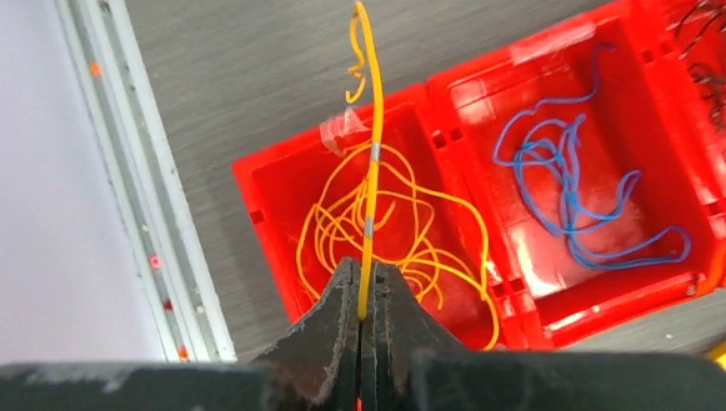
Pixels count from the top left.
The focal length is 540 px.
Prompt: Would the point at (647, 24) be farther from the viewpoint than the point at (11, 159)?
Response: Nope

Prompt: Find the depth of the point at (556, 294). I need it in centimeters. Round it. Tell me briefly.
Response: Roughly 36 cm from the viewpoint.

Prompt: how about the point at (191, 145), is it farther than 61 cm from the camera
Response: Nope

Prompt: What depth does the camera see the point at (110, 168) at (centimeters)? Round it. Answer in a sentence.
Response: I'd estimate 45 cm.

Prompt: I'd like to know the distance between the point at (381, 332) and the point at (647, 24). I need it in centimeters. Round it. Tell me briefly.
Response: Roughly 27 cm in a straight line.

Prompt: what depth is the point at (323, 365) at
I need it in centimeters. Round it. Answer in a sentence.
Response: The camera is 8 cm from the point at (323, 365).

